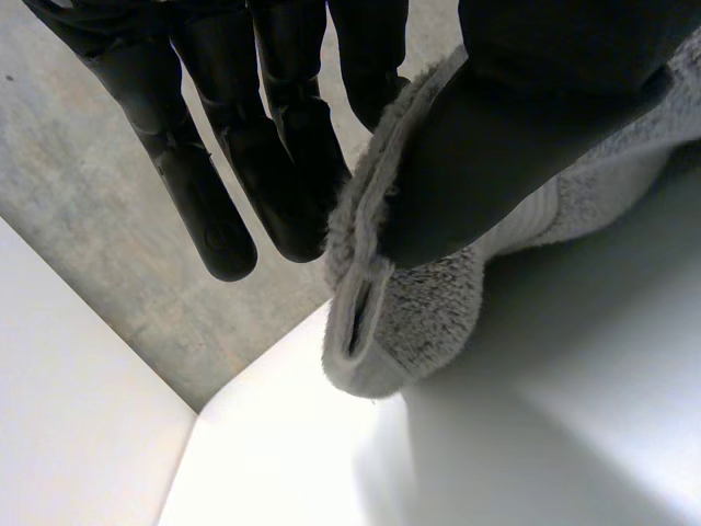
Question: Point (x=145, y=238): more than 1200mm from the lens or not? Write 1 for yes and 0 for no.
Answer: 0

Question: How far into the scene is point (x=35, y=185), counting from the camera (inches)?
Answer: I'd say 21.1in.

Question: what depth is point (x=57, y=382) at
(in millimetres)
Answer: Point (x=57, y=382) sits about 425mm away.

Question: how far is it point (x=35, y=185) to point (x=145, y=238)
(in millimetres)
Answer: Just about 143mm.

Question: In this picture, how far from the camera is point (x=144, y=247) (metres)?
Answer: 0.569m.

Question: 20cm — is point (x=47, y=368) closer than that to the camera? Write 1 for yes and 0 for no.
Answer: 0

